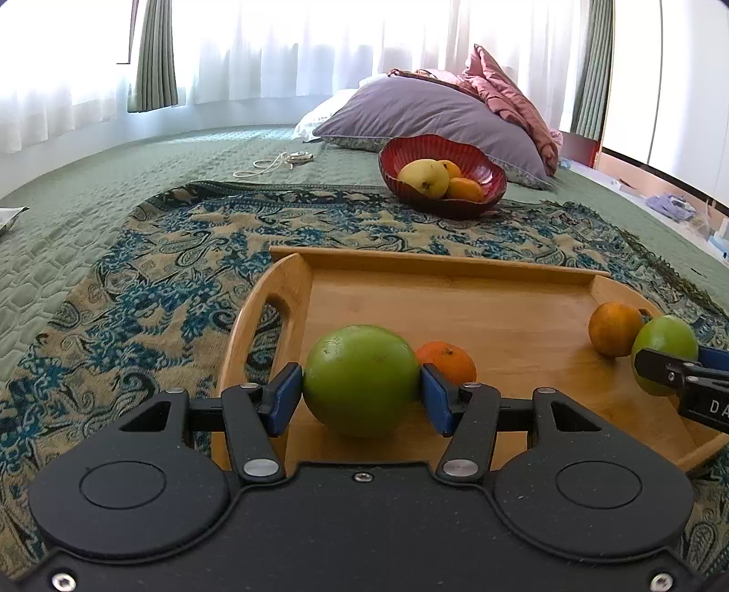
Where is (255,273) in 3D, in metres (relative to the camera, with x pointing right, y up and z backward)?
(-0.101, 0.013, -0.310)

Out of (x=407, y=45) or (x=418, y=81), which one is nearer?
(x=418, y=81)

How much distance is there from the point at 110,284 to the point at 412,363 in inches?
12.01

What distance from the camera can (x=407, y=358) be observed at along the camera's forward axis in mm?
141

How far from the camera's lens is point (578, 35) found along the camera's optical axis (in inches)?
45.27

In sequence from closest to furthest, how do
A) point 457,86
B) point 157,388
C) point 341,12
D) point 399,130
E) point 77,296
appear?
point 157,388, point 77,296, point 399,130, point 457,86, point 341,12

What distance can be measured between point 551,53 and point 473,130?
1096 mm

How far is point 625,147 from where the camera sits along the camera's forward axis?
1153 mm

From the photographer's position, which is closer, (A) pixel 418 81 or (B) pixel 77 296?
(B) pixel 77 296

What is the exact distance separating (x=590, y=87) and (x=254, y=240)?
188.0 centimetres

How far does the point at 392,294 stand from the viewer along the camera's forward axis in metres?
0.29

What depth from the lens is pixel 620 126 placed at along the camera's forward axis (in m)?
1.16

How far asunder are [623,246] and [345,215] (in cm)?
47.7

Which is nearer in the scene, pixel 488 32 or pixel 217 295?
pixel 217 295

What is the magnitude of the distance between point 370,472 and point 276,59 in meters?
1.68

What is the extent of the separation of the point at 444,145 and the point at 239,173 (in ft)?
1.37

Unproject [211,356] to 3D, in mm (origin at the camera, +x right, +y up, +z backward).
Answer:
(-101, -47, -209)

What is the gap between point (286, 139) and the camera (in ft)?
3.43

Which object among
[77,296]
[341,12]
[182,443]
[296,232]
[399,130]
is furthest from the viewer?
[341,12]

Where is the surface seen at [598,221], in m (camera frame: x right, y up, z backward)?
(0.474, 0.132, -0.554)

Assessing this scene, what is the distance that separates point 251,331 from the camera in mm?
190

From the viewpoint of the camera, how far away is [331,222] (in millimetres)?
415

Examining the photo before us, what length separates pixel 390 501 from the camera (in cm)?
5.2
